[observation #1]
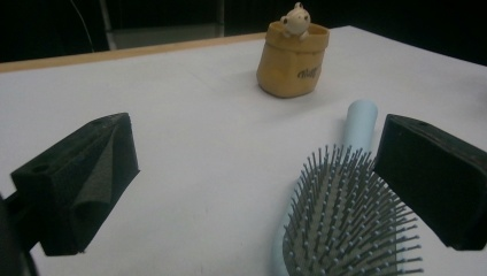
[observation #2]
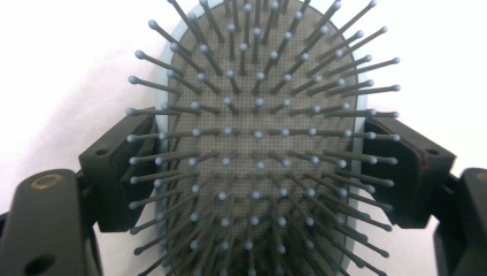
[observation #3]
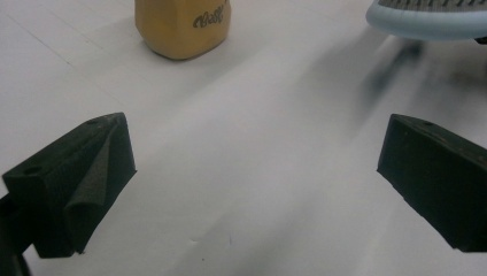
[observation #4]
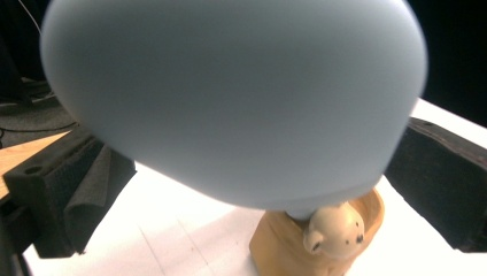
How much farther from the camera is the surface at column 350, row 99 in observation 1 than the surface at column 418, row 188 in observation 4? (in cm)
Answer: 37.3 centimeters.
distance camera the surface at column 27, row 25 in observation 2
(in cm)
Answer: Roughly 13.7 centimeters.
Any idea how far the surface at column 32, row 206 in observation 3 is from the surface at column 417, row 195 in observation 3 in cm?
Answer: Roughly 10.5 centimeters.
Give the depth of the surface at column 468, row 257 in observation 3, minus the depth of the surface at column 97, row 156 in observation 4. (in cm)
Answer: 14.4 centimeters.
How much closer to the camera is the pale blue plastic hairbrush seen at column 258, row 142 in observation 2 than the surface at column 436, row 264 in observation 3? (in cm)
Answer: 11.2 centimeters.
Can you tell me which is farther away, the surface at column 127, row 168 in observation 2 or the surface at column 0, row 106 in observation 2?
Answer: The surface at column 0, row 106 in observation 2.
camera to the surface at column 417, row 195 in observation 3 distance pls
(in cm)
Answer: Roughly 7.8 centimeters.
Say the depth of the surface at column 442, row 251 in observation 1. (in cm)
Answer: Roughly 22.4 centimeters.
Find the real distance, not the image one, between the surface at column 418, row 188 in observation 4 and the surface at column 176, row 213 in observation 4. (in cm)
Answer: Roughly 29.5 centimeters.
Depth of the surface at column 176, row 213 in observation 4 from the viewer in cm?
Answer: Roughly 32.3 centimeters.
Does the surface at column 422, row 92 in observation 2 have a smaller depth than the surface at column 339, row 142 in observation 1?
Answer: Yes.
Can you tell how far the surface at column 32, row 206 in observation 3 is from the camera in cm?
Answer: Roughly 5.5 centimeters.
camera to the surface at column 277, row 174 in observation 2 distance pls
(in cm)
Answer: Roughly 9.8 centimeters.
